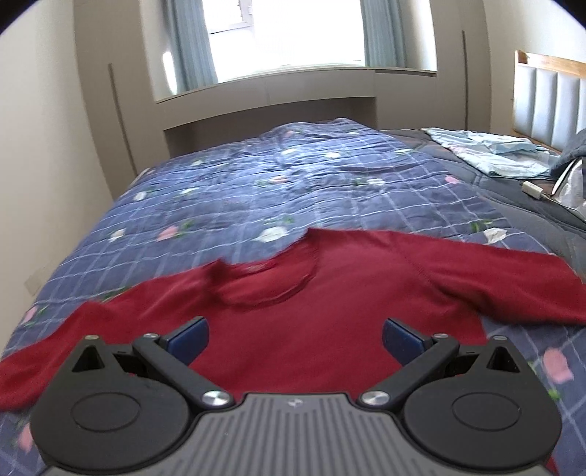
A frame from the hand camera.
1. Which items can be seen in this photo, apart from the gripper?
The photo shows a dark red long-sleeved top, a bed with a patterned blue cover, a headboard, a window with curtains, and some fabric lying at the right side of the bed.
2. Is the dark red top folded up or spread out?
Spread out
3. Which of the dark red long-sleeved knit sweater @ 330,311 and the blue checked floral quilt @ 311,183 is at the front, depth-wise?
dark red long-sleeved knit sweater
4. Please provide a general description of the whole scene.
A dark red long-sleeved top is laid out on a bed covered with a blue checked and floral bedspread. Behind the bed are a grey-brown headboard and a bright window flanked by curtains. The dark jaws of a gripper appear at the bottom of the view.
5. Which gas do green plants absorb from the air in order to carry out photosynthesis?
Carbon dioxide
